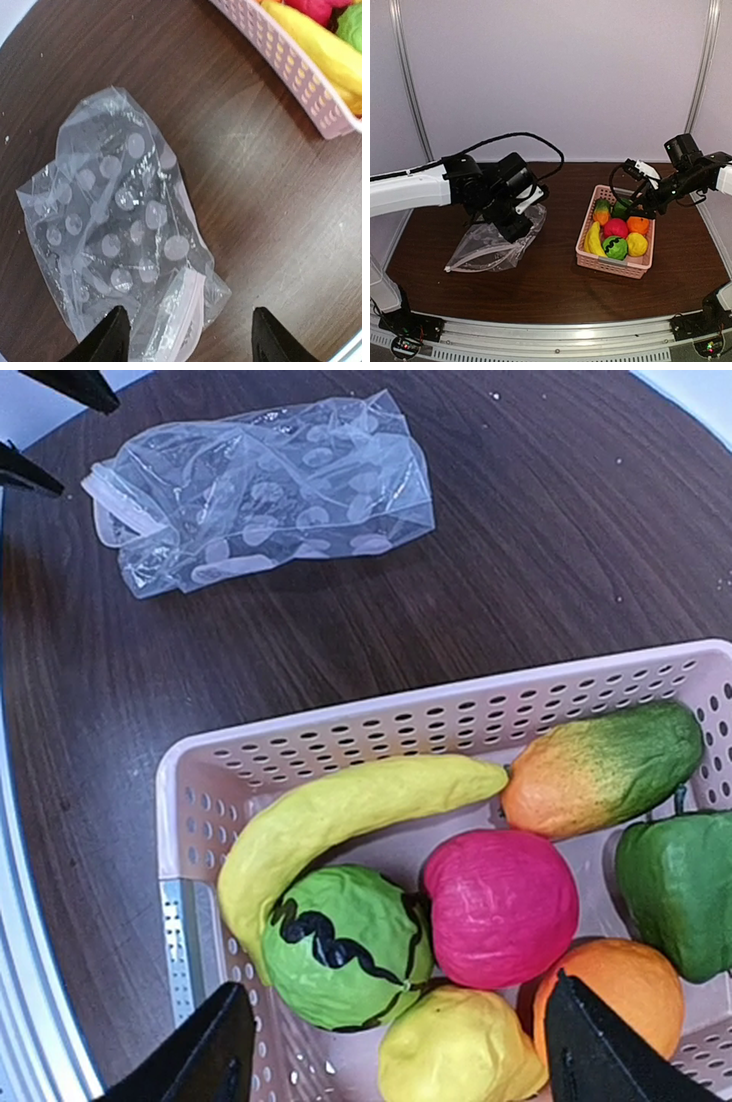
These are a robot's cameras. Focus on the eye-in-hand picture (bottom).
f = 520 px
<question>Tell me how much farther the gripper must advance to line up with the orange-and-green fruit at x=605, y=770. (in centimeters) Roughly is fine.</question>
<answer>14 centimeters</answer>
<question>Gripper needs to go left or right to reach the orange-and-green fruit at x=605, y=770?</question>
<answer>right</answer>
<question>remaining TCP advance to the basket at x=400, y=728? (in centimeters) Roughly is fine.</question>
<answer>16 centimeters</answer>
